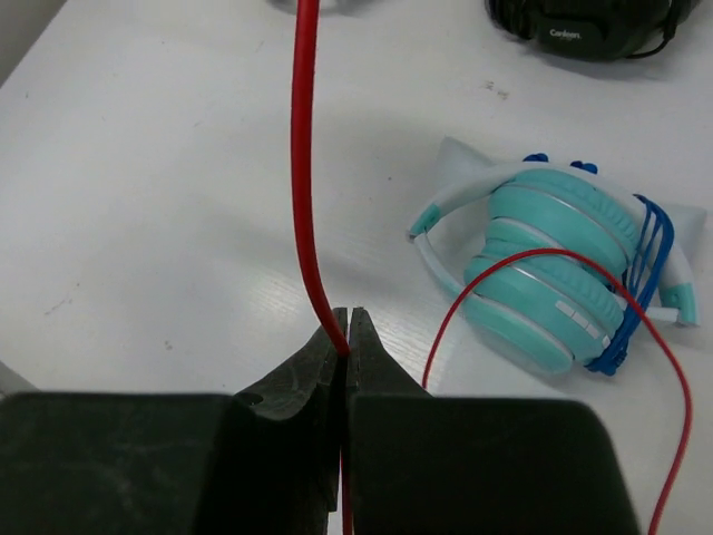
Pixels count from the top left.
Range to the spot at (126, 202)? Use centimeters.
41 centimeters
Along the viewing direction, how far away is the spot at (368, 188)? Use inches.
14 inches
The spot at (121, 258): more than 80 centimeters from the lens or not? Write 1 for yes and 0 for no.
0
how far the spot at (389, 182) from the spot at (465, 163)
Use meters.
0.08 meters
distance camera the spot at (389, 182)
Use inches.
14 inches
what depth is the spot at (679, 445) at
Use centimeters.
25 centimeters
